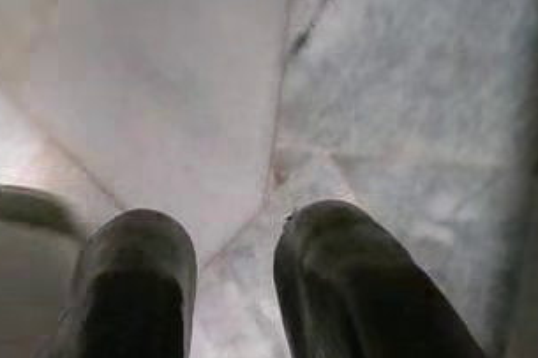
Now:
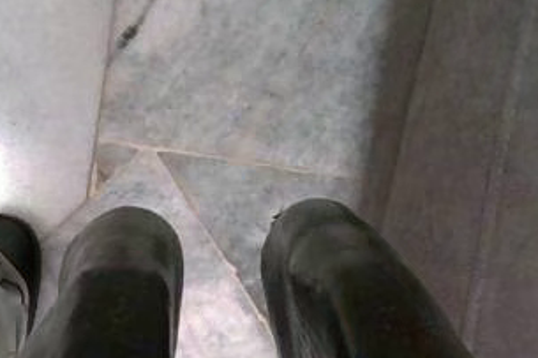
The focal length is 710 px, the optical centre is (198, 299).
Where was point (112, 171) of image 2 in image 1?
[288, 175]
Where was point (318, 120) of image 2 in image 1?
[476, 113]
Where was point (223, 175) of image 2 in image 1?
[390, 172]
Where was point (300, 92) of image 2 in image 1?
[460, 87]
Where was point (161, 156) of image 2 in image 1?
[333, 157]
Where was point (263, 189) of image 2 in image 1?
[427, 183]
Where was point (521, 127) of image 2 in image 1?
out of view
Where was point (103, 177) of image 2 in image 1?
[280, 180]
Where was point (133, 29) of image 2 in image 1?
[304, 35]
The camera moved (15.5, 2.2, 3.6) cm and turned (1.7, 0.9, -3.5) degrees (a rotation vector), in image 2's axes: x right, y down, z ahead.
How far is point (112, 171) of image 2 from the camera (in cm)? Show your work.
Same point in image 1: (288, 175)
Lens distortion: small
With the camera's turn undone = (288, 175) rotated by (-1.7, -0.9, 3.5) degrees = (283, 202)
Disparity in x = 283 − 112 = 171 px
Pixels from centre = 283 − 198 = 85 px
Depth = (focal length × move right − pixels from centre × move ahead) / disparity = (710 × 15.5 − 85 × 3.6) / 171 = (11005 − 306) / 171 = 10699 / 171 = 62.6 cm
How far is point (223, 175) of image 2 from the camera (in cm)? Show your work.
Same point in image 1: (390, 172)
Lens distortion: small
With the camera's turn undone = (390, 172) rotated by (-1.7, -0.9, 3.5) degrees = (384, 206)
Disparity in x = 384 − 223 = 161 px
Pixels from centre = 384 − 198 = 186 px
Depth = (focal length × move right − pixels from centre × move ahead) / disparity = (710 × 15.5 − 186 × 3.6) / 161 = (11005 − 669.6) / 161 = 10335.4 / 161 = 64.2 cm
